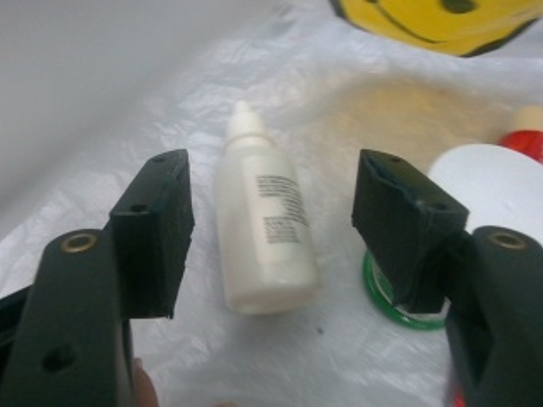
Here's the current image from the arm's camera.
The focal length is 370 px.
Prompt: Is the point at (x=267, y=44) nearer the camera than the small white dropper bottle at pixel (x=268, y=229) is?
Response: No

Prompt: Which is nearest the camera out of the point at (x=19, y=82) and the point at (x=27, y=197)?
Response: The point at (x=27, y=197)

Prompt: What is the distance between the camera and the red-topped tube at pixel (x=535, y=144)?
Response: 154 millimetres

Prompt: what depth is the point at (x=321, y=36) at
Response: 202 millimetres

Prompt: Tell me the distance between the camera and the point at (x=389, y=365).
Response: 124 millimetres

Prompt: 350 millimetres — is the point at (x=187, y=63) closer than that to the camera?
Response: Yes

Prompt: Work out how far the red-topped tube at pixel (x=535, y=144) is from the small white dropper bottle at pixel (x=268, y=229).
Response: 121 millimetres

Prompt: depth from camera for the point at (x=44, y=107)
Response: 167 millimetres

